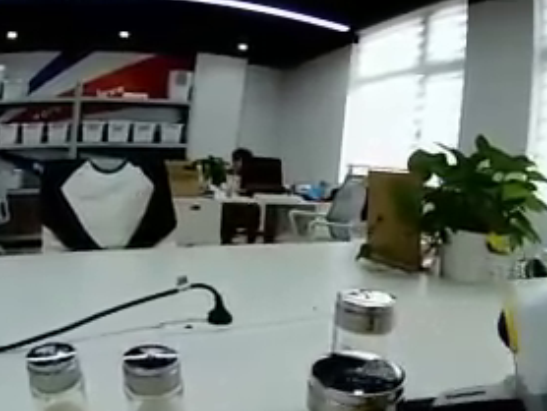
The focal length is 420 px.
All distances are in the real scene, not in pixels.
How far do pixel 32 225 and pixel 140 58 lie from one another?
8.066 ft

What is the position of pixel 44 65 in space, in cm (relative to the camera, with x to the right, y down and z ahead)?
(-301.9, -191.6, 458.8)

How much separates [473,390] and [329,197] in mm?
3456

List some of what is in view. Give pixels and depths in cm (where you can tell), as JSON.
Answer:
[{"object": "black cable", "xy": [73, 329]}, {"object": "potted plant", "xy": [481, 207], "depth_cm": 85.9}]

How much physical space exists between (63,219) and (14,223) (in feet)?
12.26

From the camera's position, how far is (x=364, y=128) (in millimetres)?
4123

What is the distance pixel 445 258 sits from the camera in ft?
3.09

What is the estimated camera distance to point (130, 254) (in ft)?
3.42

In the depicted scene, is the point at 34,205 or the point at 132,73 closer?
the point at 34,205

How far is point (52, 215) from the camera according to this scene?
1.12 m

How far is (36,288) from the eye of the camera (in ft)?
2.29

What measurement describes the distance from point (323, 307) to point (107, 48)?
5291mm

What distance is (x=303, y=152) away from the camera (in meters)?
5.15

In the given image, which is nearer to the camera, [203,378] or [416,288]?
[203,378]

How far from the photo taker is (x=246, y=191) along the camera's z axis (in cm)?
344.2

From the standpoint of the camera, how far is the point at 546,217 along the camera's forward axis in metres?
2.14

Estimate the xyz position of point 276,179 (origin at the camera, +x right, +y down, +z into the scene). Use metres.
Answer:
(0.023, -0.223, 3.604)

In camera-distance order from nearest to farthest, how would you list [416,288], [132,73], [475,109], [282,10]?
1. [416,288]
2. [475,109]
3. [282,10]
4. [132,73]
